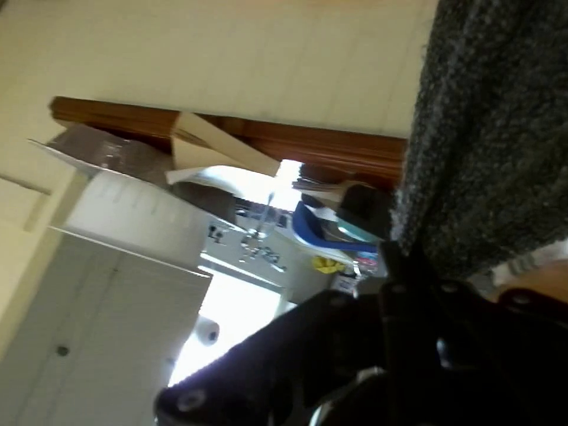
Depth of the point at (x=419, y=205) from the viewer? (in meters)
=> approximately 0.146 meters
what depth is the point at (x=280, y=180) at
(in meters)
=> approximately 0.549 meters
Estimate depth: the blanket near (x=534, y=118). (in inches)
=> approximately 5.3 inches
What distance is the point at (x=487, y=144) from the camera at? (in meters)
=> approximately 0.139 meters
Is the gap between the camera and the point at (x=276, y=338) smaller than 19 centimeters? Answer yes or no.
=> yes
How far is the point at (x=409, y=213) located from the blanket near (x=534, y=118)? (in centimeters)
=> approximately 5.0 centimeters
